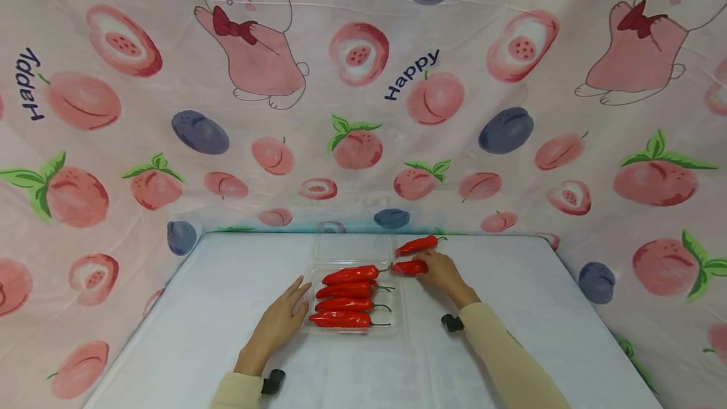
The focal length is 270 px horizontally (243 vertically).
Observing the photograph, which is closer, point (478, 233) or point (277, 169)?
point (277, 169)

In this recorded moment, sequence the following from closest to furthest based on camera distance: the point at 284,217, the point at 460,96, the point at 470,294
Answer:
the point at 460,96, the point at 470,294, the point at 284,217

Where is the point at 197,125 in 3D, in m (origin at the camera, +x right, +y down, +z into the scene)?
(-0.316, -0.170, 0.524)

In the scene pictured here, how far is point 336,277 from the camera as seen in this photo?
0.615 meters

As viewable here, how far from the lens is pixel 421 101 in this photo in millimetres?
493

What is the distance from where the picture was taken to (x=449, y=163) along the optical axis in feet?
1.917

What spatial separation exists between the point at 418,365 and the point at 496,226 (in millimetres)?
452

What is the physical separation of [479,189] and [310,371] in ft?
1.847

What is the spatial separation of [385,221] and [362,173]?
21.6cm

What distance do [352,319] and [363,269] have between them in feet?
0.375

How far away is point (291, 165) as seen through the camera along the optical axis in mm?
589

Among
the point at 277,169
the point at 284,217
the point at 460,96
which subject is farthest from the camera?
the point at 284,217

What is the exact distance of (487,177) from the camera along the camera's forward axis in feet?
2.063

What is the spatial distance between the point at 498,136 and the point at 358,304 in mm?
484

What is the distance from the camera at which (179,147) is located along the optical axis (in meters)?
0.569

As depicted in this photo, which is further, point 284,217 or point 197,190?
point 284,217

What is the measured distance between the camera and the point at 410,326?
579 mm

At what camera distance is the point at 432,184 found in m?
0.638

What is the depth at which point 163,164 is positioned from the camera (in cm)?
59.9

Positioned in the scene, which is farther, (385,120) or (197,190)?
(197,190)

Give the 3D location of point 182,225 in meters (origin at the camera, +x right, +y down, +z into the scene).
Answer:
(-0.479, 0.058, 0.726)

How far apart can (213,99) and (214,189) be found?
0.260 m

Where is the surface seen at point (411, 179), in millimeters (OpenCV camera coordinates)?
(115, -67, 636)
